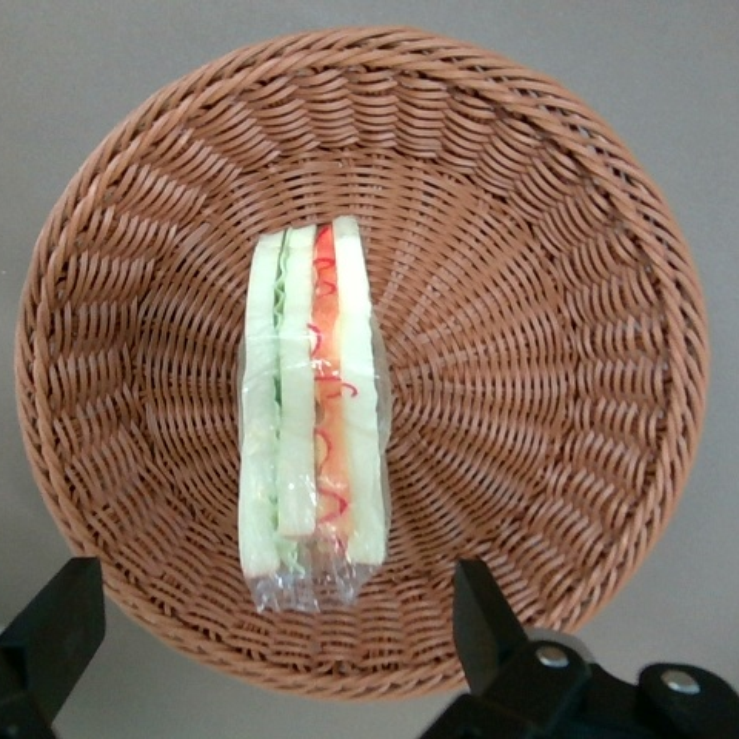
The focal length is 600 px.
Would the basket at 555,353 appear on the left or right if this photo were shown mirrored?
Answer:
left
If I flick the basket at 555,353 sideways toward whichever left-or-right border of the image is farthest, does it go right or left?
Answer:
left
